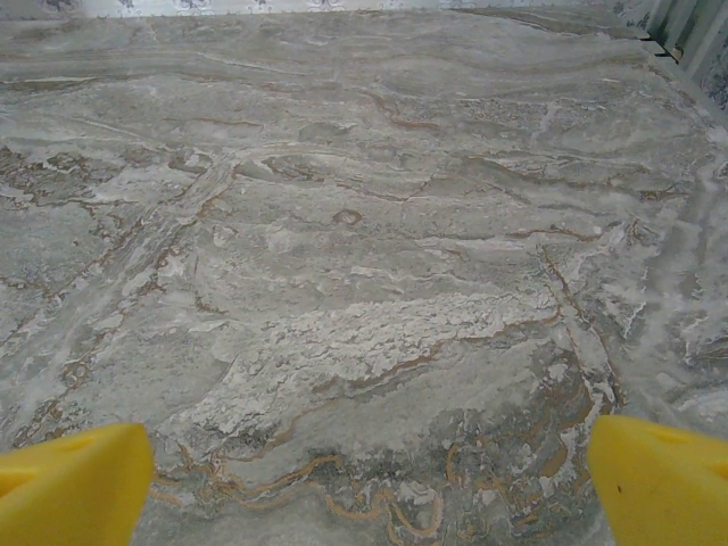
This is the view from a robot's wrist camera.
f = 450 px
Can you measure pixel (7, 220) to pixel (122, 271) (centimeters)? 8.1 cm
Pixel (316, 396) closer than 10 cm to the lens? no
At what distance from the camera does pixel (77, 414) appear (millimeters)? 163 mm
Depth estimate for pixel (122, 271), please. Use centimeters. 20.6 cm
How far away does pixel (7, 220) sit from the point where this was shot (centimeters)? 22.9 cm
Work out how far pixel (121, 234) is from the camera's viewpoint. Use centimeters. 22.1 cm
